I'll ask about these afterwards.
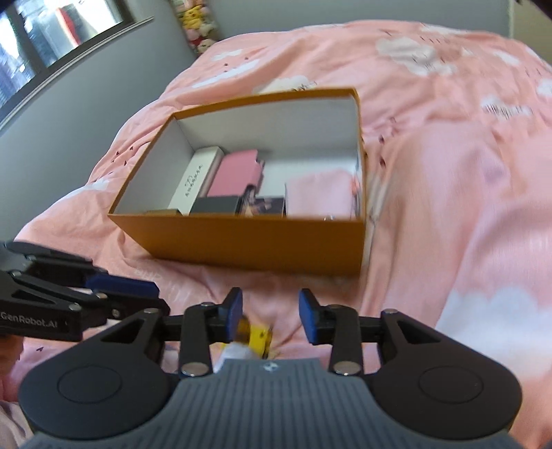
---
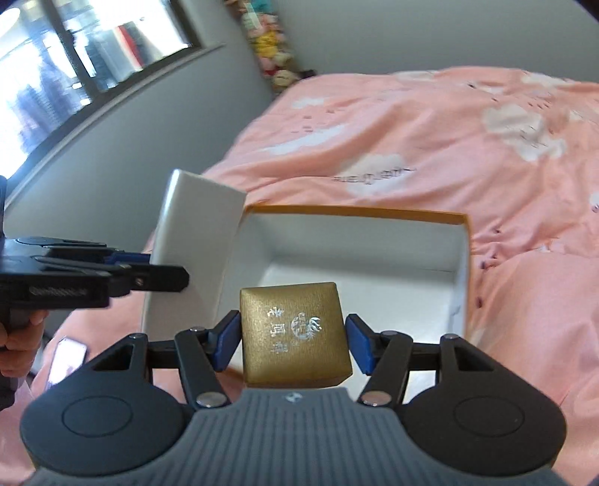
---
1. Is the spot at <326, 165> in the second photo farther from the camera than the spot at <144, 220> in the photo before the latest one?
Yep
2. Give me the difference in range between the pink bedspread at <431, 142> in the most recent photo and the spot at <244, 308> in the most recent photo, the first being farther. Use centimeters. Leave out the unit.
31.2
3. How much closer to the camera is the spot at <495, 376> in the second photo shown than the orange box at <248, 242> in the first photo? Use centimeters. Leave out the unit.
19.9
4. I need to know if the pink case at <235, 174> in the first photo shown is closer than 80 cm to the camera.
Yep
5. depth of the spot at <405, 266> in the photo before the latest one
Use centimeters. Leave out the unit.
20.9
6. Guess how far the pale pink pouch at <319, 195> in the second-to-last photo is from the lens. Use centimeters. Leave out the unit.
30.2
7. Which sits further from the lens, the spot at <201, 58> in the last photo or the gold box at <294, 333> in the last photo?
spot at <201, 58> in the last photo
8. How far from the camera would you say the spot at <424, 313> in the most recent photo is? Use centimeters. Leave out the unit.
32.4
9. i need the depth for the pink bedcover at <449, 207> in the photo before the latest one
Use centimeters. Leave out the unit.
19.6
